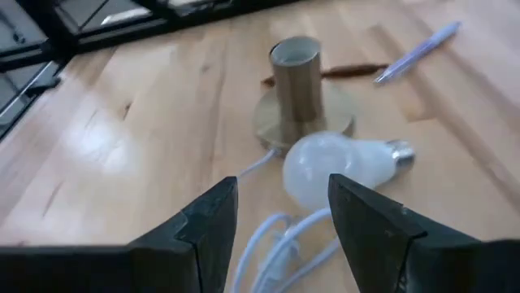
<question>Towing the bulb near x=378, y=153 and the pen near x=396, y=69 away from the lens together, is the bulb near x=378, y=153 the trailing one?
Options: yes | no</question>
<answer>yes</answer>
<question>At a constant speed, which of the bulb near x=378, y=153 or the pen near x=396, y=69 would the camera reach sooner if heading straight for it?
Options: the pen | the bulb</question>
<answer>the bulb</answer>
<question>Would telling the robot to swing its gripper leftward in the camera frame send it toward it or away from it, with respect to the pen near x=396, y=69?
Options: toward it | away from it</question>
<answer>away from it</answer>
